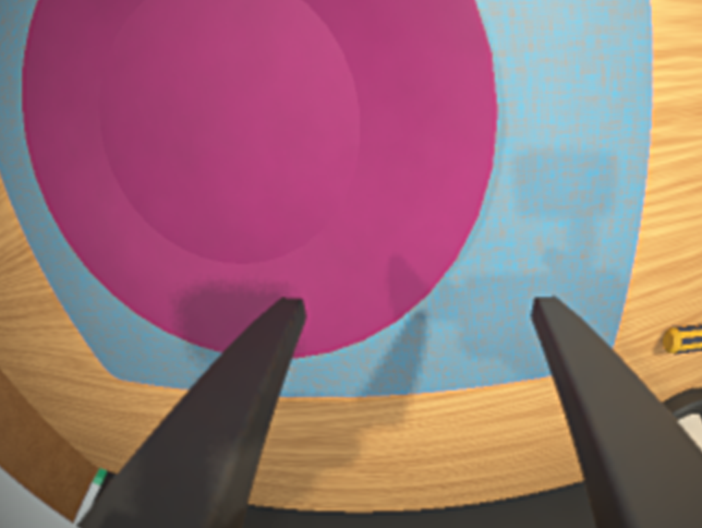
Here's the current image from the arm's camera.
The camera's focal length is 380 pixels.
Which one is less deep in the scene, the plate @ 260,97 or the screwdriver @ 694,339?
The plate.
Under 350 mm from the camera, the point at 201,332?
Yes.
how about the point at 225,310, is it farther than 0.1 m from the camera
Yes.
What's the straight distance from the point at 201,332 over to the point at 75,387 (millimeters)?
326 mm.
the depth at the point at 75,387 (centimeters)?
38.3 cm.
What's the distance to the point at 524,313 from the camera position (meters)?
0.209 m.
